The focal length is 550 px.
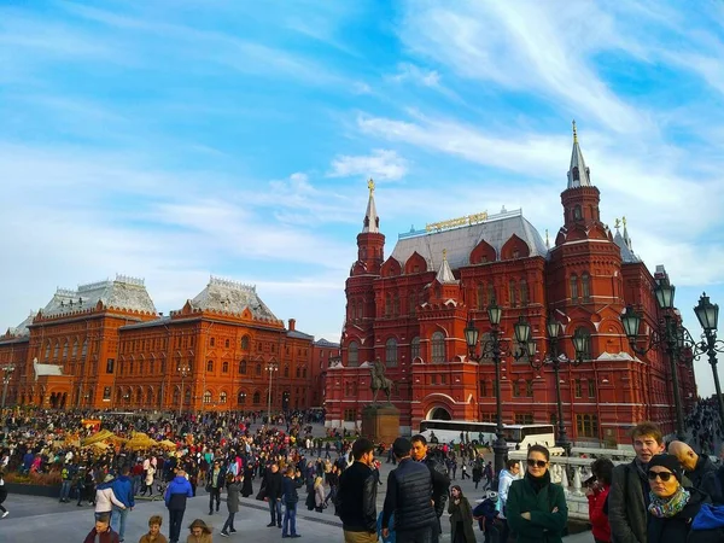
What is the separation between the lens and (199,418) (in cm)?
6119

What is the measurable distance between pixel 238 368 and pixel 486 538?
219ft

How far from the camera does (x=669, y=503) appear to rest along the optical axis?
4.59 metres

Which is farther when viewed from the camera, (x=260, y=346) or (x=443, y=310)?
(x=260, y=346)

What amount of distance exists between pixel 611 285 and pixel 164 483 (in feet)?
129

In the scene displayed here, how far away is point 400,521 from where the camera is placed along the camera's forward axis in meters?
6.13

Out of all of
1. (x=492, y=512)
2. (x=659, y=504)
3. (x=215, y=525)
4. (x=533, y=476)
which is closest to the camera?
(x=659, y=504)

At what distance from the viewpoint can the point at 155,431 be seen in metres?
41.8

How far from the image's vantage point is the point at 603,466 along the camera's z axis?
694 cm

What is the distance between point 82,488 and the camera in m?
19.5

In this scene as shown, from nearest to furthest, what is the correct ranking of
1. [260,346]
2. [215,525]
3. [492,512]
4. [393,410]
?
[492,512] → [215,525] → [393,410] → [260,346]

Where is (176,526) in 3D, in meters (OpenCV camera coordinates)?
(-4.11, 5.67, 12.12)

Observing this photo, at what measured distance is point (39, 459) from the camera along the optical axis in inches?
931

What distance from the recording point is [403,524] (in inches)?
241

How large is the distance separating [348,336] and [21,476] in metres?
41.1

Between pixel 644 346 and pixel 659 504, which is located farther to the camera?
pixel 644 346

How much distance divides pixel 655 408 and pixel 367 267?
1263 inches

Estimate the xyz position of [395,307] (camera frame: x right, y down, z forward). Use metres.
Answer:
(3.59, 3.85, 59.03)

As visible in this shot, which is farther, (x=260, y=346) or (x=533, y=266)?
(x=260, y=346)

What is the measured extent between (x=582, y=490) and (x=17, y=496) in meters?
20.8

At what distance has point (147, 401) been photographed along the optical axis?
75.4 meters

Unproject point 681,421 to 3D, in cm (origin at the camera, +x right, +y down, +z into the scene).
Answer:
(751, 353, 1284)

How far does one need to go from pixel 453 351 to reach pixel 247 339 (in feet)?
117
